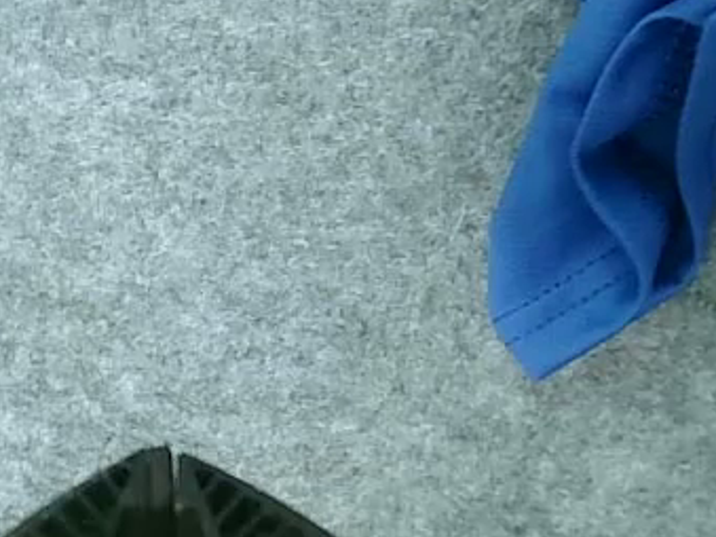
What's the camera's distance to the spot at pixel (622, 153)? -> about 19.6 cm
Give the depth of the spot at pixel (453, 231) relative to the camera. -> about 22.6 cm
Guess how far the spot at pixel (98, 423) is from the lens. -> about 24.4 cm
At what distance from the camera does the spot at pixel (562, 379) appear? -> about 22.8 cm
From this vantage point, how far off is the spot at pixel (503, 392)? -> about 23.0 cm
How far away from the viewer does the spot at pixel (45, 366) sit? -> about 24.3 cm
